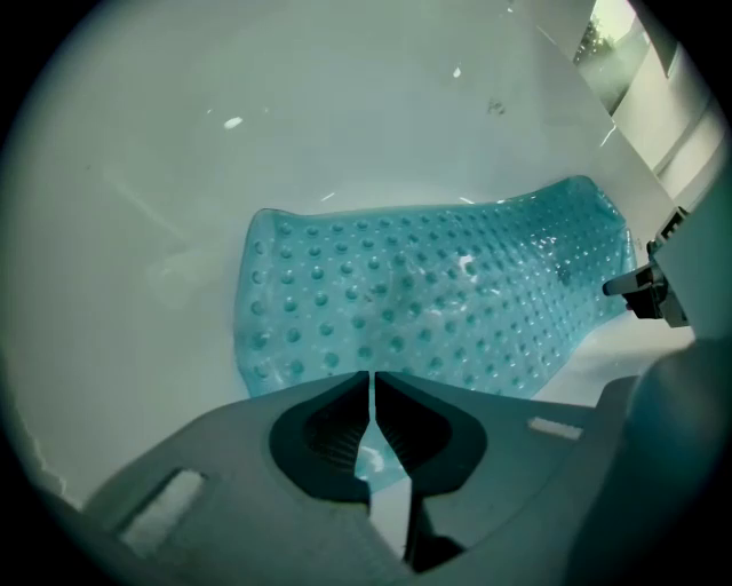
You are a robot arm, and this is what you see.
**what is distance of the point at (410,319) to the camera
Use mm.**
228 mm

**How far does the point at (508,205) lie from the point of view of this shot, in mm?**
330 mm

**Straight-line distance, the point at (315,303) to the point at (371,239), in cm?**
13 cm

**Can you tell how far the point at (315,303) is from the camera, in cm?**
22 cm

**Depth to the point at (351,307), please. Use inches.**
9 in

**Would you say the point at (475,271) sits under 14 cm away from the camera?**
no

